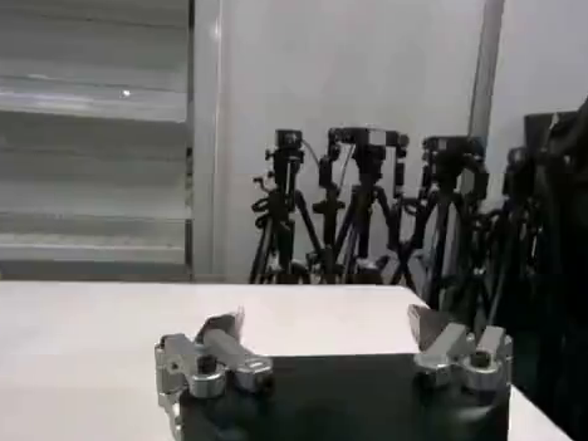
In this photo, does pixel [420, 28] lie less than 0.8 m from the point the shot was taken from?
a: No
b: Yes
a
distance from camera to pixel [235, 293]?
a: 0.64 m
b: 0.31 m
a
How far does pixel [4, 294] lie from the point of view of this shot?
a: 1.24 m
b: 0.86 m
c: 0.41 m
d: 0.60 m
d
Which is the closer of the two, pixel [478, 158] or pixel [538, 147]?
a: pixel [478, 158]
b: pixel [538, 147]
a
